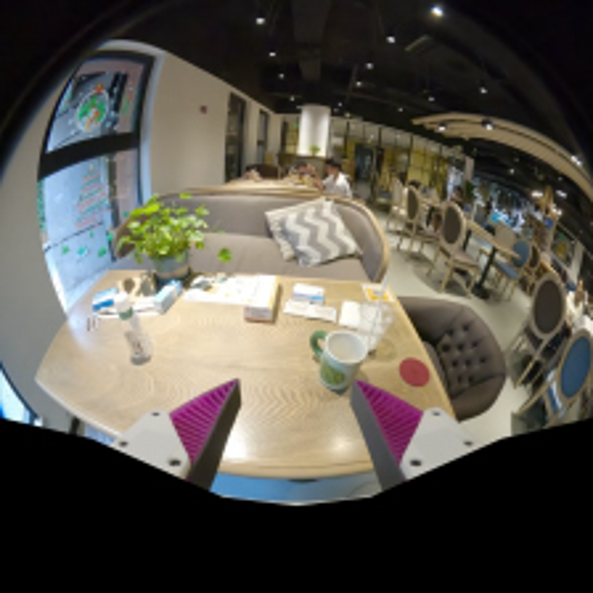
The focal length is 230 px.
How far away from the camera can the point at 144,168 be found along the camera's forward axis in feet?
4.60

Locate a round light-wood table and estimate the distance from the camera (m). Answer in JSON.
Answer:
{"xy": [226, 371], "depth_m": 0.466}

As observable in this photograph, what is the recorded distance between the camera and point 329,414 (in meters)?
0.41

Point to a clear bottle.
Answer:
[136, 332]

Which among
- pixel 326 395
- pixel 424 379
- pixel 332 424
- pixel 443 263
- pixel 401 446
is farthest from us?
pixel 443 263

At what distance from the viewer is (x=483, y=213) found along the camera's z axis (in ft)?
15.82

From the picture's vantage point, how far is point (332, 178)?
8.806 ft

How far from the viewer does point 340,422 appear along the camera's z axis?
391 millimetres

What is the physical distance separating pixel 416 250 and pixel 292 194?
250.0cm

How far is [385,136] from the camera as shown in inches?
188.28

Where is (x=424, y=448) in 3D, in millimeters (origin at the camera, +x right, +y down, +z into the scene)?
(52, 63, 67)

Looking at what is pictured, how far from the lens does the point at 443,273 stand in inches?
103.08

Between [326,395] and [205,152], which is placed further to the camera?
[205,152]

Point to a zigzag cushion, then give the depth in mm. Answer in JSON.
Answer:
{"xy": [313, 234], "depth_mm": 1357}

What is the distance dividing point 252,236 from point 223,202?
33.9 centimetres

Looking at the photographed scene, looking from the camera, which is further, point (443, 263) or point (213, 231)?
point (443, 263)

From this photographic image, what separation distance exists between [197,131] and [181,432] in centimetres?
300.3

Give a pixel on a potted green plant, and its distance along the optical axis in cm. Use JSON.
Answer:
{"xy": [165, 234], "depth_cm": 57.7}

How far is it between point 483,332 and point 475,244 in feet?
15.90

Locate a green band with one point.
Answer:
(334, 377)

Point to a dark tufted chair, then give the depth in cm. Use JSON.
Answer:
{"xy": [464, 350], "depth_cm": 75.7}

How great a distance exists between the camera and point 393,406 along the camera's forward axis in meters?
0.11

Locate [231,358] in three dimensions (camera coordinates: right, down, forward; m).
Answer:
(-0.148, 0.142, 0.497)
